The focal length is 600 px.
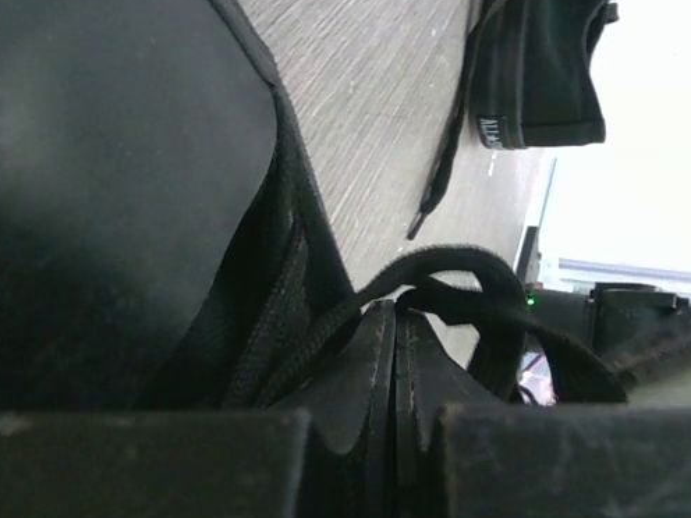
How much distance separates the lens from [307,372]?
9.8 cm

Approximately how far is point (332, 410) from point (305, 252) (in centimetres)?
3.1

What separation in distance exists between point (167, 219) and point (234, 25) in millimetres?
29

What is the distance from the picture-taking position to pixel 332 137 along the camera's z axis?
0.198 metres

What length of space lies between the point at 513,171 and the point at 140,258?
0.468 m

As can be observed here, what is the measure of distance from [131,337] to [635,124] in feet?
2.494

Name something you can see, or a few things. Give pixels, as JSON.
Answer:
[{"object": "black lace", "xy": [467, 276]}]

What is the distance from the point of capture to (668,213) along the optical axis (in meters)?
0.776

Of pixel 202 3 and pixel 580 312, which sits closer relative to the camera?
pixel 202 3

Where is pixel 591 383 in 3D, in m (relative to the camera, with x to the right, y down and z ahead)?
(0.040, 0.020, 0.094)

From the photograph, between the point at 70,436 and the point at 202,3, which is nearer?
the point at 70,436

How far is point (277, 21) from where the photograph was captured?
163 mm

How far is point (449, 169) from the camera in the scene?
302 mm

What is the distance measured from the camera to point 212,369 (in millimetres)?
83

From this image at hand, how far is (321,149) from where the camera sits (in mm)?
192

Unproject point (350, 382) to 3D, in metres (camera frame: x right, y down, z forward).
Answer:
(0.001, 0.019, 0.092)

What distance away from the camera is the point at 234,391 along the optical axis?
8.5 cm

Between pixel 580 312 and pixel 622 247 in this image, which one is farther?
pixel 622 247
